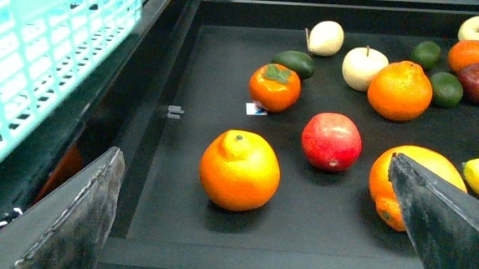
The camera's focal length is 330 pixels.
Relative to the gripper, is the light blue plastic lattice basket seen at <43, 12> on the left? yes
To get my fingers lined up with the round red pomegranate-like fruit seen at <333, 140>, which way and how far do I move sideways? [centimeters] right: 13.9 cm
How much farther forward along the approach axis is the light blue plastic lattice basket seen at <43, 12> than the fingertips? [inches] about 6.5 in
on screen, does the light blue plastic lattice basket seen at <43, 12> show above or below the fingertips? above
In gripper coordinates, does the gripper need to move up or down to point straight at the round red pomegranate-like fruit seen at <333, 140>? down
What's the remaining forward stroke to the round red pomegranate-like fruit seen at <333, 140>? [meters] about 0.285 m
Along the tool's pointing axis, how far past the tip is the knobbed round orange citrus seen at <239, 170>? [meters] about 0.215 m
